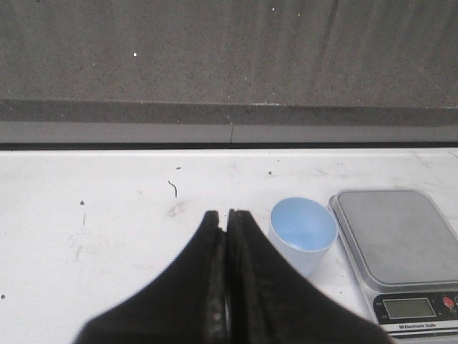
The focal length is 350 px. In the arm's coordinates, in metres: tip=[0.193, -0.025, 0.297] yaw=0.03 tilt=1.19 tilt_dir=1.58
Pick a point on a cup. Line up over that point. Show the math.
Cup: at (303, 231)
Going straight down, the gripper lands: below the picture
Error right in the picture: about 0.118 m
Error up in the picture: about 0.203 m
Picture right, in the arm's axes = (cos(yaw), sin(yaw)) = (cos(0.03), sin(0.03)) = (1.000, 0.030)
Picture up, in the arm's axes = (-sin(yaw), cos(yaw)) = (-0.030, 1.000)
Move = error right * picture right + error up * picture up = 0.118 * (1.000, 0.030) + 0.203 * (-0.030, 1.000) = (0.112, 0.207) m
Target = tip + move = (0.193, -0.025) + (0.112, 0.207) = (0.305, 0.182) m
Distance to move = sqrt(0.112^2 + 0.207^2) = 0.235 m
Lined up before the move (within 0.02 m)? 0.235 >= 0.02, so no
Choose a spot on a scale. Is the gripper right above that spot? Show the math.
Scale: at (401, 245)
Going straight down, the gripper lands: below the picture
Error right in the picture: about 0.237 m
Error up in the picture: about 0.187 m
Picture right, in the arm's axes = (cos(yaw), sin(yaw)) = (cos(0.03), sin(0.03)) = (1.000, 0.030)
Picture up, in the arm's axes = (-sin(yaw), cos(yaw)) = (-0.030, 1.000)
Move = error right * picture right + error up * picture up = 0.237 * (1.000, 0.030) + 0.187 * (-0.030, 1.000) = (0.231, 0.194) m
Target = tip + move = (0.193, -0.025) + (0.231, 0.194) = (0.424, 0.169) m
Distance to move = sqrt(0.231^2 + 0.194^2) = 0.302 m
Lined up (within 0.02 m)? 0.302 >= 0.02, so no
